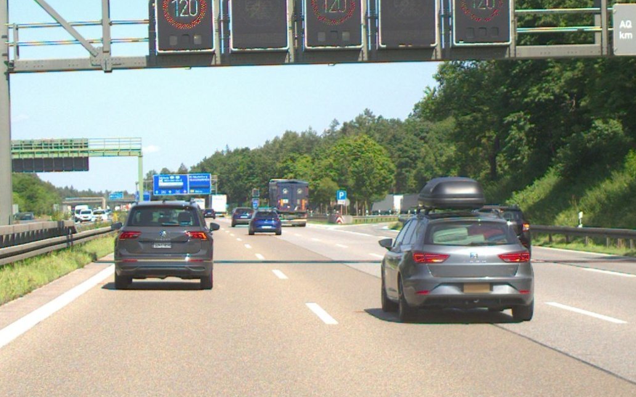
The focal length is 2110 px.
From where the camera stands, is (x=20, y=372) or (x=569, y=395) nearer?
(x=569, y=395)

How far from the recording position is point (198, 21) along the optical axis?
54.0m

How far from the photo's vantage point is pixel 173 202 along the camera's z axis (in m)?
36.7

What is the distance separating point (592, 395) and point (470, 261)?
29.2 feet

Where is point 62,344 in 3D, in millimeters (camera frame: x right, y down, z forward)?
(-2758, 1569, 22699)

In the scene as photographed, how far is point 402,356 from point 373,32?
33834 mm

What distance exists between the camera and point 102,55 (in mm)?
54399

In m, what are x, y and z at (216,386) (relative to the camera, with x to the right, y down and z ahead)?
(-0.85, 1.55, 17.53)

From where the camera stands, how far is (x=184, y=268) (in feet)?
119

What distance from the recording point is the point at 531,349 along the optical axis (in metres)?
21.9

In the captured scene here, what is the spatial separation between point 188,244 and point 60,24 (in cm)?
2008

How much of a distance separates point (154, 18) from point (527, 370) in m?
37.1

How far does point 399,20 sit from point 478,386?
36.9 metres

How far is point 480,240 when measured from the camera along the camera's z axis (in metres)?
25.9

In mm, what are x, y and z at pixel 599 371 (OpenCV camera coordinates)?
(2521, 1539, 19017)

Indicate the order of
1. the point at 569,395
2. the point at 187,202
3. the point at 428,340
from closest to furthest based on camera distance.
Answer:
the point at 569,395, the point at 428,340, the point at 187,202

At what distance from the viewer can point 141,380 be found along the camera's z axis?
18.2 meters

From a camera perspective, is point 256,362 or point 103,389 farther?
point 256,362

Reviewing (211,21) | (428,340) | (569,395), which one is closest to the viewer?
(569,395)

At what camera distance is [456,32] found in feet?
178

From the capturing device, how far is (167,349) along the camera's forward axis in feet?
72.0

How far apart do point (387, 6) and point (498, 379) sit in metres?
36.8

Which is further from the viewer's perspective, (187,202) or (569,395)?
(187,202)
